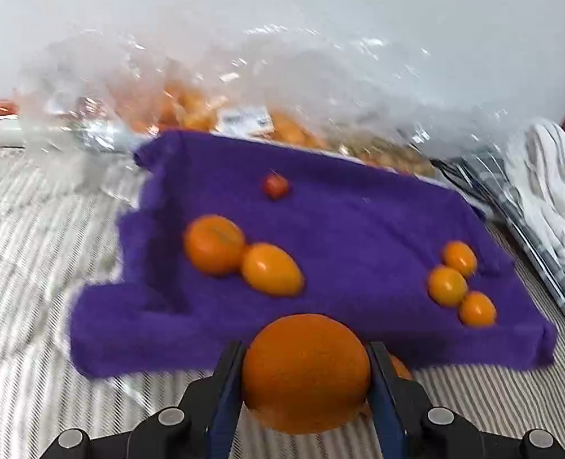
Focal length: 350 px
Question: What is the depth value of pixel 206,403?
Answer: approximately 7.9 cm

Question: Based on this photo, what's the distance between pixel 413,199 and the purple towel at 311,254?
Answer: approximately 16.5 cm

Question: Tell me whether the purple towel at 311,254 is closer to the camera than pixel 398,109.
Answer: yes

Question: What distance separates pixel 162,361 from the camera?
Answer: approximately 16.8 cm

